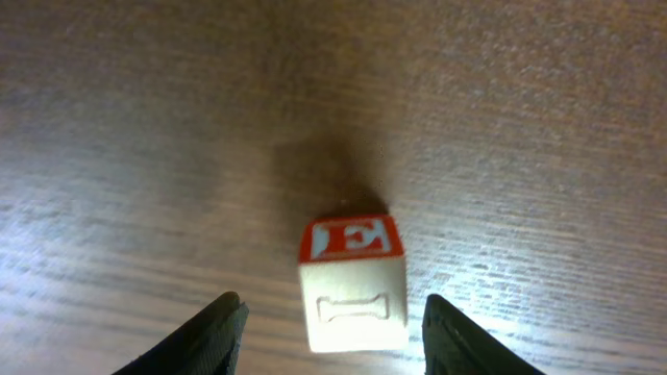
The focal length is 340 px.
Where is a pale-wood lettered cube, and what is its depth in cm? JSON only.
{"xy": [352, 254], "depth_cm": 9.3}
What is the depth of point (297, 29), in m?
0.100
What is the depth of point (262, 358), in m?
0.139
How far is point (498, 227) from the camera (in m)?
0.119
